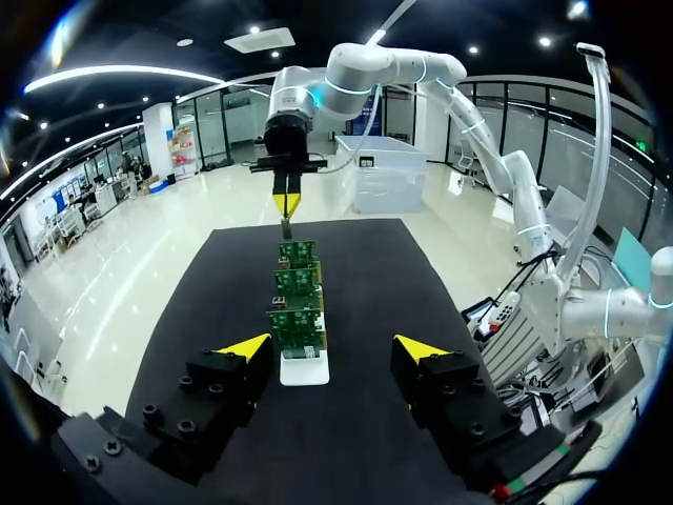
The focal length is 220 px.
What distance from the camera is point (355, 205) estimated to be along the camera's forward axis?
2.476 meters

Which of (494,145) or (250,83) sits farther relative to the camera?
(250,83)

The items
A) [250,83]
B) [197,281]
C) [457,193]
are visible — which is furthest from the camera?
[250,83]

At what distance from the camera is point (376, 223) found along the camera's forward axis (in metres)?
0.761

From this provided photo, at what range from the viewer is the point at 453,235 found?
227.7 cm

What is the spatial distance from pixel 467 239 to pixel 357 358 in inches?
93.67

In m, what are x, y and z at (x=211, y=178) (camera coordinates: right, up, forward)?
(-2.927, 1.795, 4.277)

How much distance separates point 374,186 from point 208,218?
221.1 centimetres

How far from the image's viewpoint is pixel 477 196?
3.514 meters

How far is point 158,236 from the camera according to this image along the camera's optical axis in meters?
2.310

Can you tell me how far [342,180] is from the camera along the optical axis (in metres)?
2.848

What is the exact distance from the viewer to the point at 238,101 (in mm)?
4151

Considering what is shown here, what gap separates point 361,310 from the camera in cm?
44.4

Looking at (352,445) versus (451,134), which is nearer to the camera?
(352,445)

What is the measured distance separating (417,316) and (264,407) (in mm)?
338

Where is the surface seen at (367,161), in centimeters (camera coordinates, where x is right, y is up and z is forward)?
(30.3, 100.4, 218.5)

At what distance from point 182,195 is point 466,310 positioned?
485.1 cm

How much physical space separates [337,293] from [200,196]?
4.034m

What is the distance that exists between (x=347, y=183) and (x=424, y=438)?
2.655m

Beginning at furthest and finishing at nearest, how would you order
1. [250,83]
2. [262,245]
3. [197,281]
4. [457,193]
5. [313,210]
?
[250,83] > [457,193] > [313,210] > [262,245] > [197,281]

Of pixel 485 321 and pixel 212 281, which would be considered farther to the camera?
pixel 485 321

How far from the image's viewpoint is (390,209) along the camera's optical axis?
2.559 meters

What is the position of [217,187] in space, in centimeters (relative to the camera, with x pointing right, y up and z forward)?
(-235.5, 132.4, 367.9)
